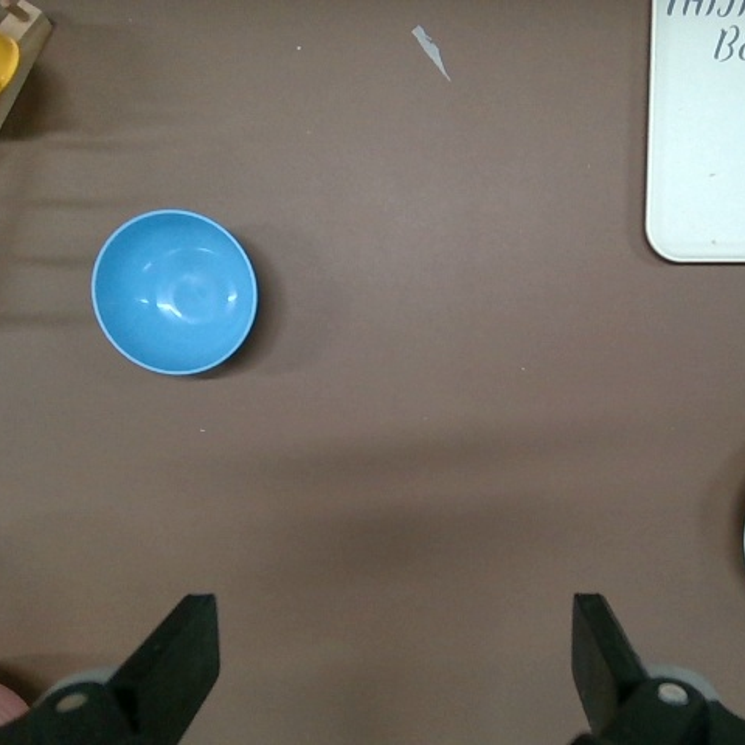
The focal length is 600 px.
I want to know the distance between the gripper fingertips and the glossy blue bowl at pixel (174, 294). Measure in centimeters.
44.6

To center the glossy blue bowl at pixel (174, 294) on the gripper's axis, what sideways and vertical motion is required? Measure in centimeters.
22.0 left / 10.5 up

